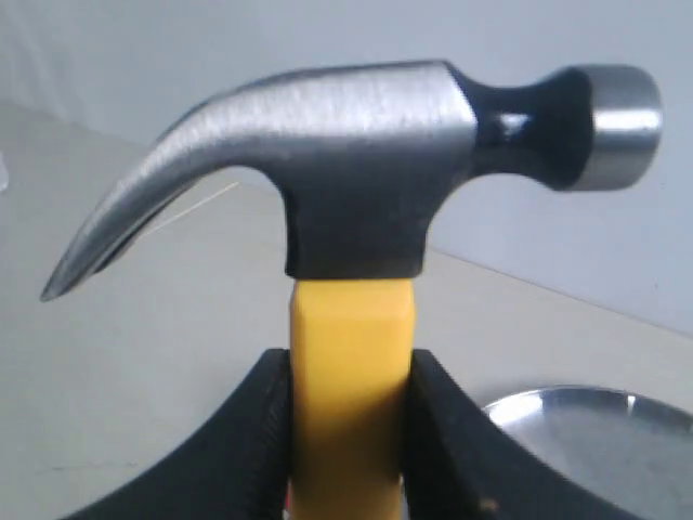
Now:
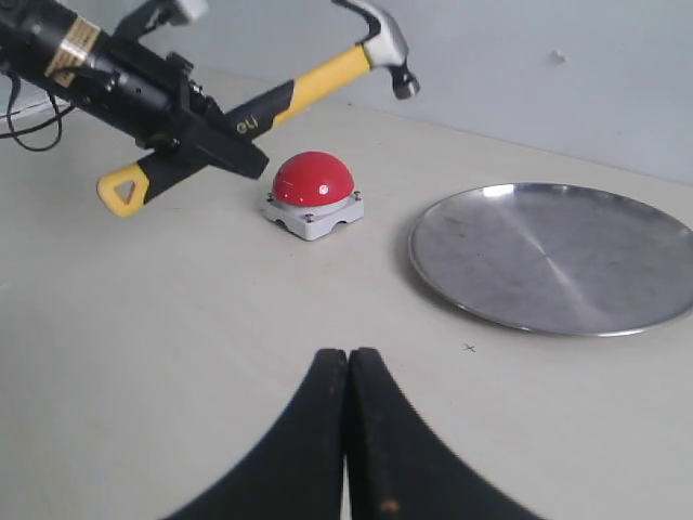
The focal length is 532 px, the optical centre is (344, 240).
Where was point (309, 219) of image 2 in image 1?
out of view
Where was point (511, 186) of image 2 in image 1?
[537, 398]
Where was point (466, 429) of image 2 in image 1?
out of view
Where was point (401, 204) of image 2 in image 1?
hidden
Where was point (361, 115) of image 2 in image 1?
hidden
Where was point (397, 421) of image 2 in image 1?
on the gripper
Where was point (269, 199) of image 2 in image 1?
hidden
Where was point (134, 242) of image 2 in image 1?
out of view
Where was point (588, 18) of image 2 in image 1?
hidden
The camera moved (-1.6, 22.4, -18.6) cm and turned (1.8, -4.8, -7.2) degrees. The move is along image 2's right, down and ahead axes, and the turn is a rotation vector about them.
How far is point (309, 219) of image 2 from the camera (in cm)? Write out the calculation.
In image 1: out of view, so can't triangulate
Depth ≈ 56.1 cm
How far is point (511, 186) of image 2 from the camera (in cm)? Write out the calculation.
In image 1: (537, 398)
Lens distortion: small
With the camera's turn undone = (537, 398) rotated by (-1.8, 4.8, 7.2) degrees = (568, 449)
Shift in y = 449 - 186 = 263 px
Pixels from centre = 449 - 240 = 209 px
Depth = (focal length · move down - pixels from centre · move ahead) / shift = (532 · 22.4 - 209 · (-18.6)) / 263 = (11916.8 - (-3887.4)) / 263 = 15804.2 / 263 = 60.1 cm
